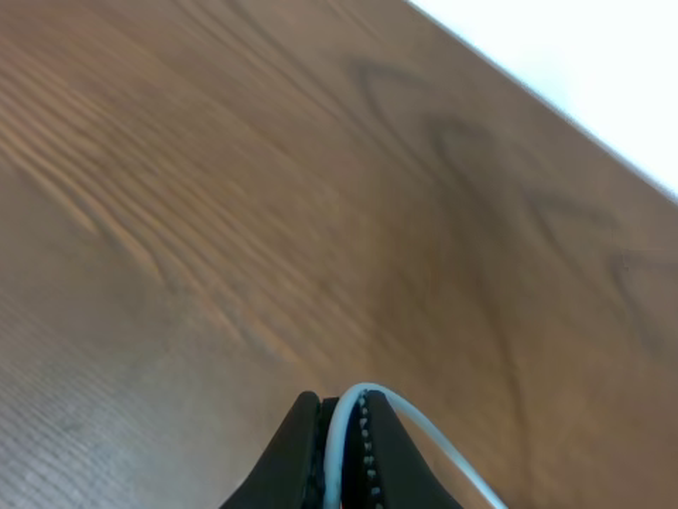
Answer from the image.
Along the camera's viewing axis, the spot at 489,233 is 40 cm out.
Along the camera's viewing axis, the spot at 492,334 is 37 cm out.
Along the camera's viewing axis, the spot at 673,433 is 38 cm out.
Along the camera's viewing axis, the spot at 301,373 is 34 cm out.
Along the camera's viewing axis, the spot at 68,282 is 33 cm out.
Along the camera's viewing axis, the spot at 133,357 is 32 cm out.
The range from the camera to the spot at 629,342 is 40 cm.
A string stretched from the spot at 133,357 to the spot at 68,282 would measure 7 cm.
